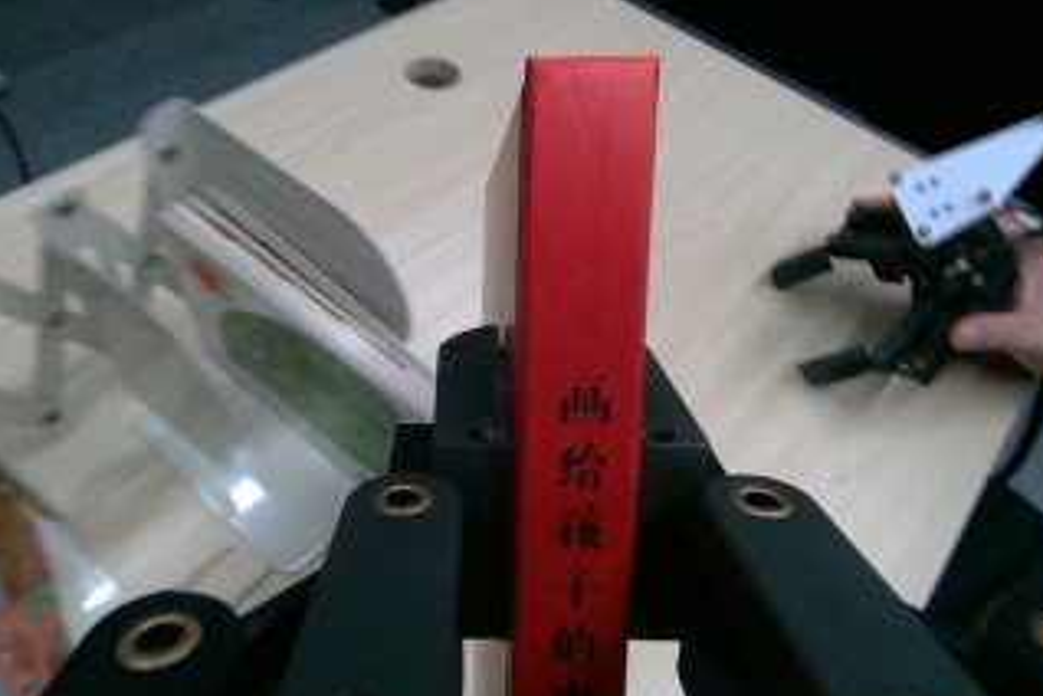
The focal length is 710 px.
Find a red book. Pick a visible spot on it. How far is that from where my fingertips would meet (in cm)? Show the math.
Where the fingertips would meet: pixel (536, 385), depth ≈ 11.4 cm
Red book: pixel (588, 106), depth ≈ 6.6 cm
Forward = object depth − fingertip depth = 6.6 − 11.4 = -4.8 cm
Right of the fingertips ≈ 0.1 cm
Down from the fingertips ≈ -2.9 cm
Distance = √(forward² + right² + down²) = √((-4.8)² + 0.1² + (-2.9)²) = 5.6 cm
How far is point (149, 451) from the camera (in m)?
0.39
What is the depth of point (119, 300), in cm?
28.6
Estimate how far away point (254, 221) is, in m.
0.33
